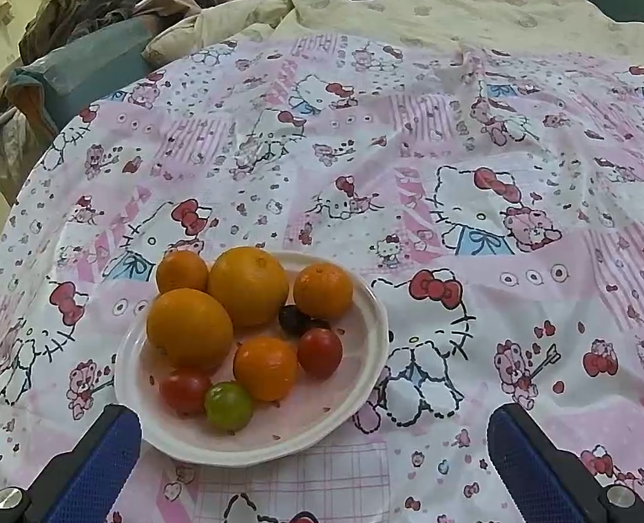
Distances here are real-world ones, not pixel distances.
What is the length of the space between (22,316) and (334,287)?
0.299 meters

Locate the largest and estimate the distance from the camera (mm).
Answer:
(189, 328), 271 mm

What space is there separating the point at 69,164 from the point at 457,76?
0.555m

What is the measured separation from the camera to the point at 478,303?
295 millimetres

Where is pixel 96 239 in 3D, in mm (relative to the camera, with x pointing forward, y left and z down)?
(408, 240, -26)

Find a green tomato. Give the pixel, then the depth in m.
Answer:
(228, 404), 0.249 m

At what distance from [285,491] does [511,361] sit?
17.3 centimetres

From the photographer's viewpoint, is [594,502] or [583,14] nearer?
[594,502]

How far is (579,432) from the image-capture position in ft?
0.699

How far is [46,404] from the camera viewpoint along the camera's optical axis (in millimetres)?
265

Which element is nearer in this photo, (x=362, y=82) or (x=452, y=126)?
(x=452, y=126)

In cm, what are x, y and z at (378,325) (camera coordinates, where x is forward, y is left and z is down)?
(28.8, -3.9, 4.3)

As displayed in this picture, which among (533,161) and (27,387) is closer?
(27,387)

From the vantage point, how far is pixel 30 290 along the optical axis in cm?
36.3

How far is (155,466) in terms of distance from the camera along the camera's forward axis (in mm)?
239

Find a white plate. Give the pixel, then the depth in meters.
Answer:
(366, 326), 0.296 meters

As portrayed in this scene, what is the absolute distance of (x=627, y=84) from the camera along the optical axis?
571mm

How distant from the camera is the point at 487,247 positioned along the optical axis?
34.2 cm

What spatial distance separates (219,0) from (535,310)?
1.351m

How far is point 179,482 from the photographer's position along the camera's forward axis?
0.762 ft
